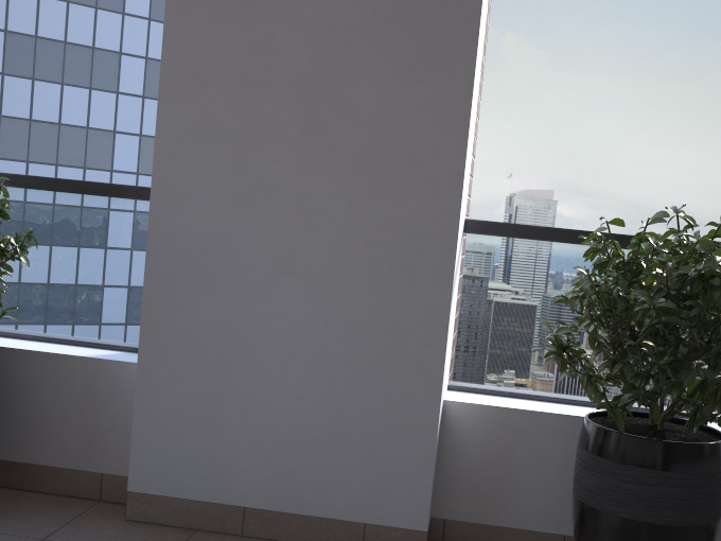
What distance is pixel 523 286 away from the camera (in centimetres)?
323

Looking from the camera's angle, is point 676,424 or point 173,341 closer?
point 676,424

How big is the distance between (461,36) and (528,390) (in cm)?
122

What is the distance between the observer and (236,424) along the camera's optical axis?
3057 mm

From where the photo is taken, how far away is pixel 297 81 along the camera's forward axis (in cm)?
297

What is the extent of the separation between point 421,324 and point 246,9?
113cm

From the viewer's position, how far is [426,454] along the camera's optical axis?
2965mm

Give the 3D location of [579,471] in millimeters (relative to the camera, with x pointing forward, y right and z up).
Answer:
(2732, 644, -591)

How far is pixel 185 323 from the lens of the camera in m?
3.07

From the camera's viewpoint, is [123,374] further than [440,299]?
Yes

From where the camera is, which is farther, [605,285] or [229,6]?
[229,6]

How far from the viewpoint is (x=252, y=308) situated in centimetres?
303

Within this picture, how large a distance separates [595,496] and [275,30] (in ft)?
5.63

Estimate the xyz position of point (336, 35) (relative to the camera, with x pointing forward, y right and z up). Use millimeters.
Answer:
(2947, -73, 730)

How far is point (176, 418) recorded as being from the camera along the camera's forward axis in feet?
10.1

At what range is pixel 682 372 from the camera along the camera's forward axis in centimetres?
239

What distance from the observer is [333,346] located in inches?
118

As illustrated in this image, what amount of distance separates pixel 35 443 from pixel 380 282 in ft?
4.51

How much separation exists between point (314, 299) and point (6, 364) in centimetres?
116

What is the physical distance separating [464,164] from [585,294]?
58cm

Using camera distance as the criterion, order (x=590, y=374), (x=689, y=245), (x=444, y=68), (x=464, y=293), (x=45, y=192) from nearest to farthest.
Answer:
(x=689, y=245), (x=590, y=374), (x=444, y=68), (x=464, y=293), (x=45, y=192)

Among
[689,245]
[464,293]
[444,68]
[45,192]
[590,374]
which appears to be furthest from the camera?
[45,192]

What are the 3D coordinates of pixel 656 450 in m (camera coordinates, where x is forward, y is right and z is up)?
(2.55, 0.82, -0.50)
